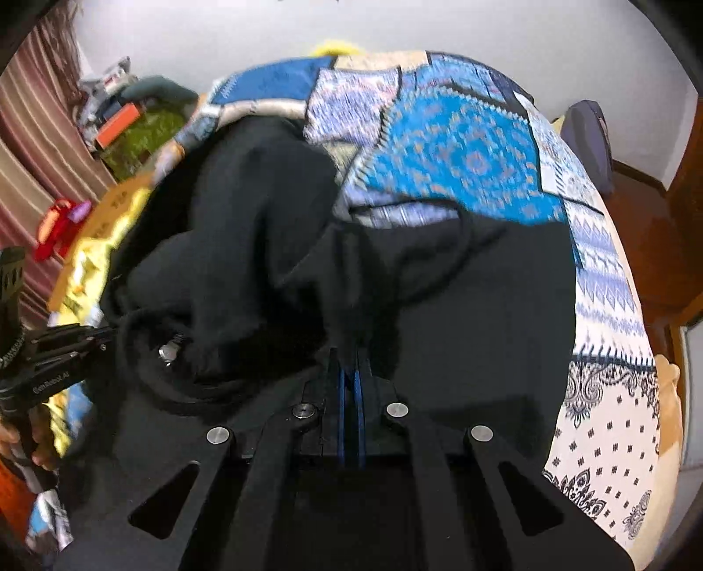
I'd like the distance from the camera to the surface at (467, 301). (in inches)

Approximately 5.9in

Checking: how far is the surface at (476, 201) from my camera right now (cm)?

Approximately 22.6cm

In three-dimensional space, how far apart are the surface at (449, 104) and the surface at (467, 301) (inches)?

Approximately 12.0in

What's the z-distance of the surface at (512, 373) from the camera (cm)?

Approximately 12.5cm

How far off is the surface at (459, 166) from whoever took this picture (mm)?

Approximately 287mm

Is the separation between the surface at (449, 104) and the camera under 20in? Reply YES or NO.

YES

